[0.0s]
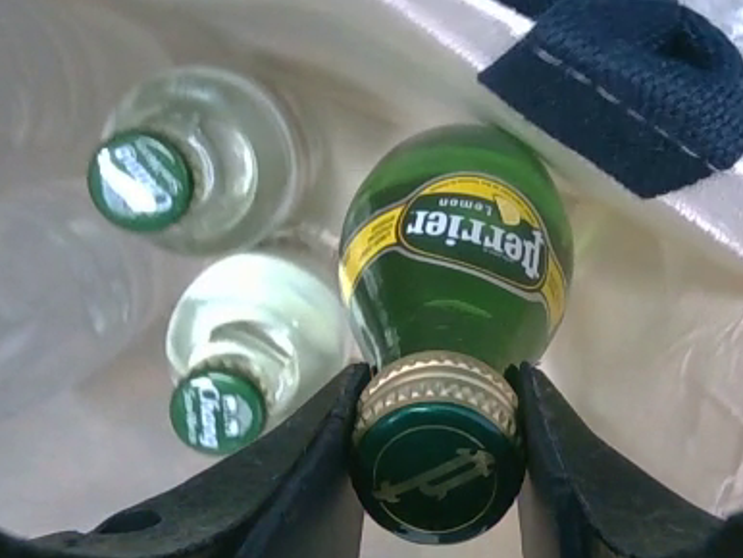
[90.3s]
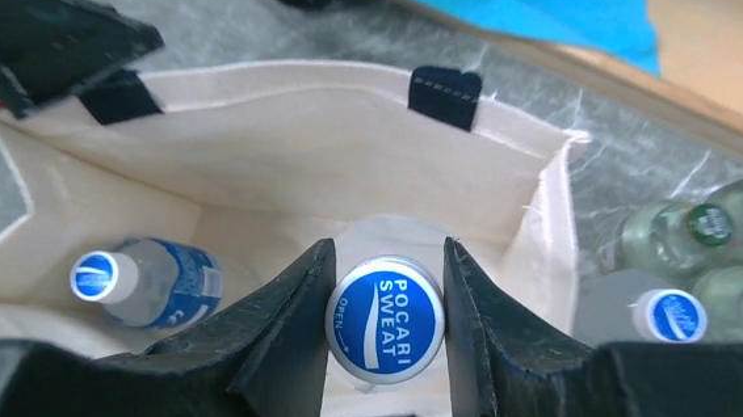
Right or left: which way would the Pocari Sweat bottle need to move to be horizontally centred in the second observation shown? right
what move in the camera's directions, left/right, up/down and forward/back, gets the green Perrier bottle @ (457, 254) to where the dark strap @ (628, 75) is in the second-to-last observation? 1.0 inches to the right, then 1.0 inches up, then 1.6 inches back
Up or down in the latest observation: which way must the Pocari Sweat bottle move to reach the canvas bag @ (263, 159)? up
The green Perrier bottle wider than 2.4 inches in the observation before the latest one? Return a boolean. false
